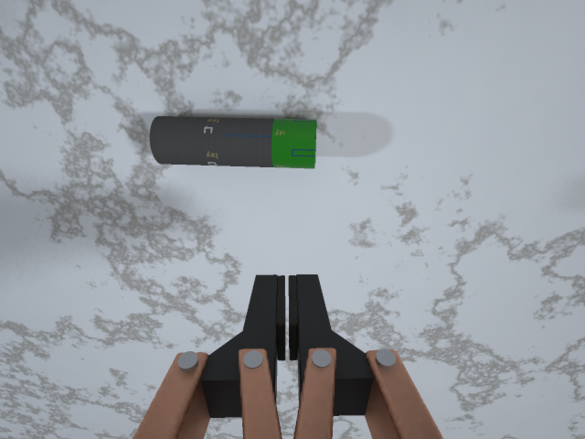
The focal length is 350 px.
The segment joining the battery located at 234,142 and pixel 360,291 has a length of 12 centimeters.
Of pixel 228,198 and the battery located at 234,142, the more distant from the viewpoint is pixel 228,198.
The distance of pixel 24,182 from pixel 526,421 is about 38 centimeters.
From the viewpoint of this photo, pixel 24,182 is 19 centimeters away.
From the viewpoint of this photo, pixel 243,45 is 14 centimeters away.
Of pixel 430,83 and pixel 360,291, the camera is farther from pixel 360,291.
The range from the camera to pixel 73,257 is 21 centimeters.
The range from the camera to pixel 526,421 is 27 centimeters.
